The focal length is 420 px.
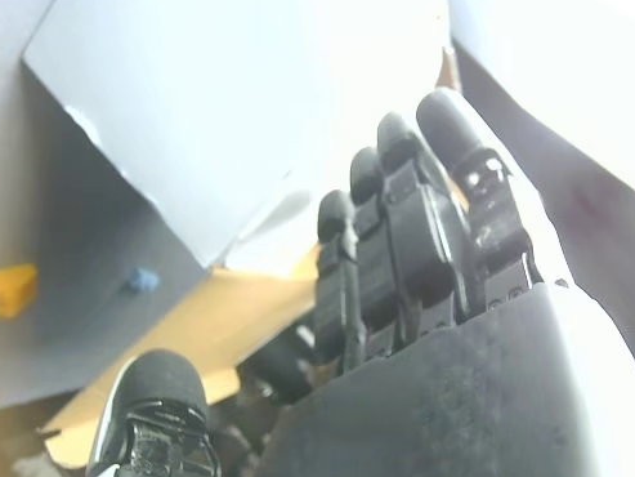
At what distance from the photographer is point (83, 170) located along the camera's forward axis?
32.5 cm

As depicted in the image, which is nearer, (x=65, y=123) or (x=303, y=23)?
(x=303, y=23)

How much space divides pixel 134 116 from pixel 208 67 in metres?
0.043

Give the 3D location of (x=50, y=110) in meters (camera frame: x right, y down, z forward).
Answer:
(-0.160, -0.076, 0.279)

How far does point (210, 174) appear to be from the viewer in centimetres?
18.8

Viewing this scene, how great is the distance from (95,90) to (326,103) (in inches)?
4.76

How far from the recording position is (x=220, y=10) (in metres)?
0.196

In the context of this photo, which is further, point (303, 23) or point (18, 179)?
point (18, 179)

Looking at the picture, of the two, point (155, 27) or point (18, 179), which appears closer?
point (155, 27)

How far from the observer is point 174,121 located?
199 millimetres

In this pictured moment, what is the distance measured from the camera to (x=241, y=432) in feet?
8.205

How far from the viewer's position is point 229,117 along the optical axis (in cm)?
18.8

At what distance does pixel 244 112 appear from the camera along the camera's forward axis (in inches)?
7.30

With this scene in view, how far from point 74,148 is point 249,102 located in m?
0.182

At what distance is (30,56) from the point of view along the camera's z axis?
244 mm

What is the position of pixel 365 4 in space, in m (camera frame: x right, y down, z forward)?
(0.019, -0.089, 0.170)

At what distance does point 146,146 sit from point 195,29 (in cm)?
5.5

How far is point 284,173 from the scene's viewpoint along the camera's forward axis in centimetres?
17.5

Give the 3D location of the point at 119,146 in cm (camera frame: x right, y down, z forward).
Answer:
(-9.1, -4.2, 21.1)

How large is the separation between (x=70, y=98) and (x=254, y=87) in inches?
4.12

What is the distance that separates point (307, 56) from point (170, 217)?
0.290 feet
